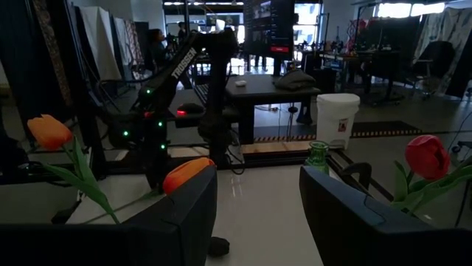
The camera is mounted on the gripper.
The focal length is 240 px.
closer to the fingers: the red flower seen at x=428, y=159 or the orange tulip seen at x=51, y=133 The red flower.
